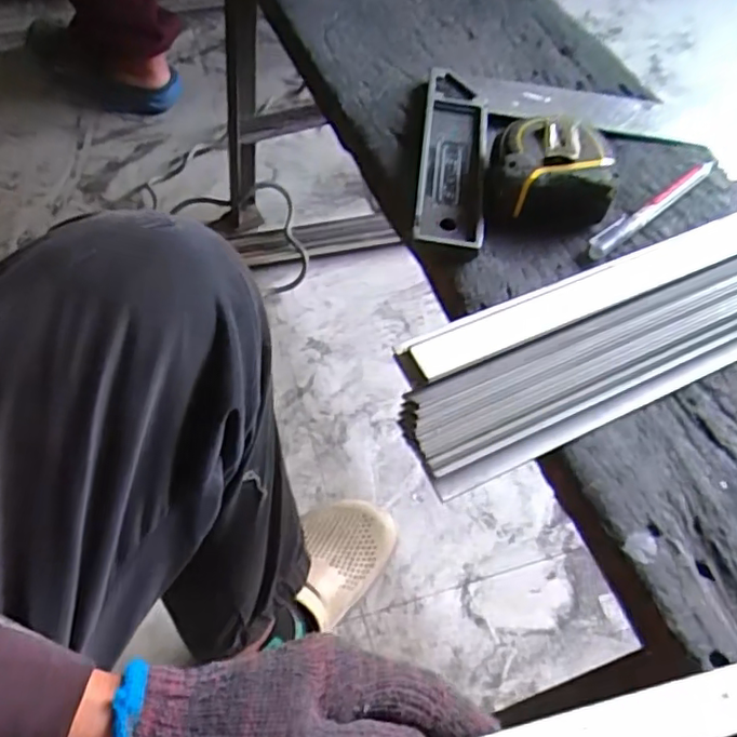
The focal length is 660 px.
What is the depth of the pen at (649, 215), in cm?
46.2
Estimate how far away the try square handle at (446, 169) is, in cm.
47.1
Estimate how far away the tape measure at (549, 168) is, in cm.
44.8
